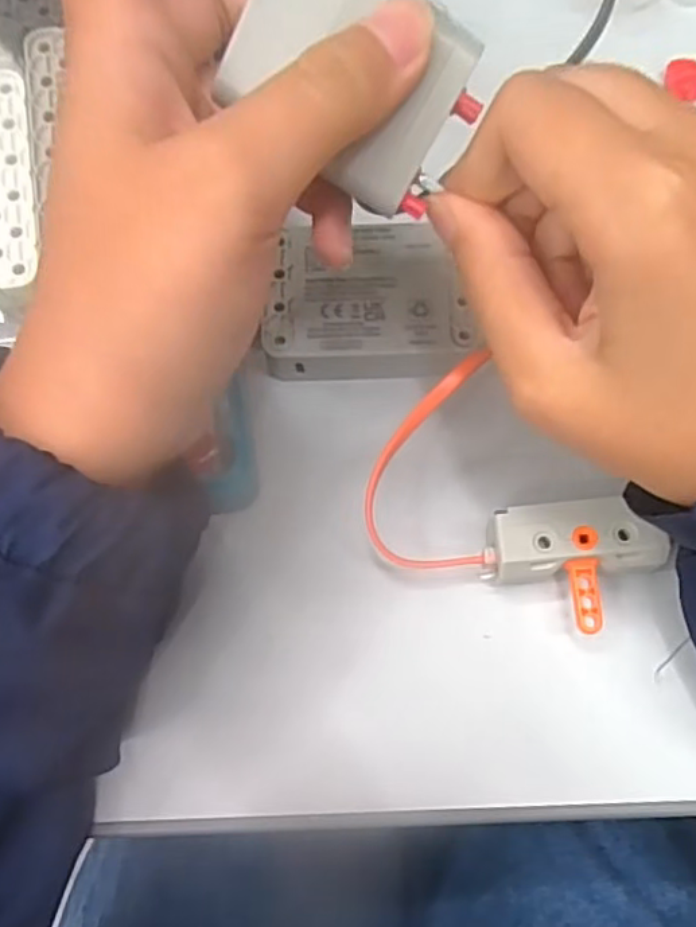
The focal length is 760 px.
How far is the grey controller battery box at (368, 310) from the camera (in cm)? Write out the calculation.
Edges: (260, 333), (476, 332)
True size ≈ 7.7 cm
Apparent size = √((476 - 260)² + (333 - 332)²) = 216 px
Depth = focal length × true size / apparent size = 760 × 7.7 / 216 = 27.1 cm
